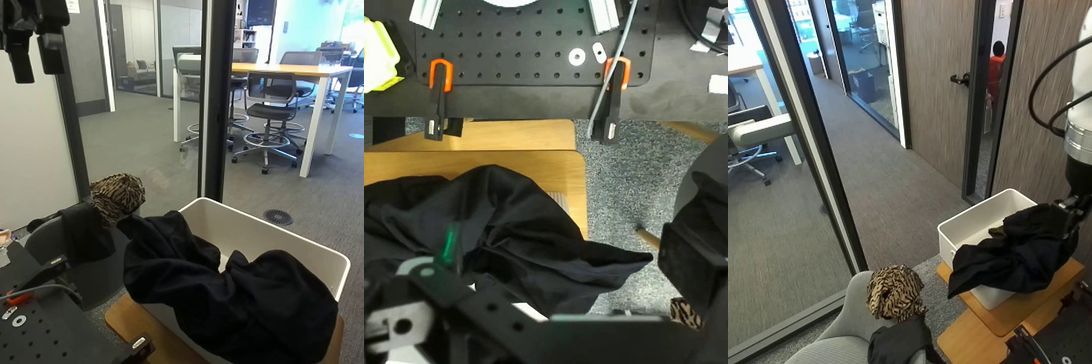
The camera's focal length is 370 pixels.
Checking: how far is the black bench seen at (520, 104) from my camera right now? 498 mm.
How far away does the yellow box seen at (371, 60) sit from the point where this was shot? 440 mm.
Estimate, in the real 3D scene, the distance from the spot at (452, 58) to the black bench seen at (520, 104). 108 mm.
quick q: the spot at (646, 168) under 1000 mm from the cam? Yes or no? No.
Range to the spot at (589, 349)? 81 mm.
